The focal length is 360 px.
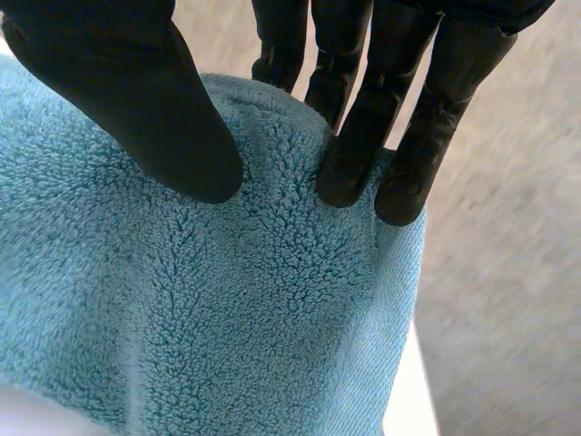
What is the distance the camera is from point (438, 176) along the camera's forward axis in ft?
2.105

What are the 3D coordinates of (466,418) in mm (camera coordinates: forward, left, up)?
(808, -408, -464)

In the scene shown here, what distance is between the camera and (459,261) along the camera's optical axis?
0.683 meters

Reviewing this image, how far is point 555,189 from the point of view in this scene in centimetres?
61.1

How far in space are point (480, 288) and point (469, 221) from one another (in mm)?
144

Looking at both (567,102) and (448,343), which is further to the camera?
(448,343)

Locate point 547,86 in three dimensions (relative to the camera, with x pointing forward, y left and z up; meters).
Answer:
(0.564, -0.415, 0.205)

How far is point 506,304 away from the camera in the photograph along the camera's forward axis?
696 millimetres

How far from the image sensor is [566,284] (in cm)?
66.2

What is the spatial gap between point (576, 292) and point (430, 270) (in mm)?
265

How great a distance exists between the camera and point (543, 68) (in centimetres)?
55.8

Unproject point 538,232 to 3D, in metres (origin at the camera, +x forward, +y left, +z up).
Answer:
(0.640, -0.454, -0.031)

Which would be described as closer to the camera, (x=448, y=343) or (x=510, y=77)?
(x=510, y=77)

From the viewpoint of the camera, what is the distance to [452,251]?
2.230 feet

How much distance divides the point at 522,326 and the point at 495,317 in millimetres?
55

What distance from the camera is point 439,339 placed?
75.0 cm

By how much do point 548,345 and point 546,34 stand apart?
57.5 centimetres

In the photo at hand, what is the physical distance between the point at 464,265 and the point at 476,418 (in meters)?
0.390

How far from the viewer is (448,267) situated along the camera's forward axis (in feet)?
2.267

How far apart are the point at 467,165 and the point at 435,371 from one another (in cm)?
46.1
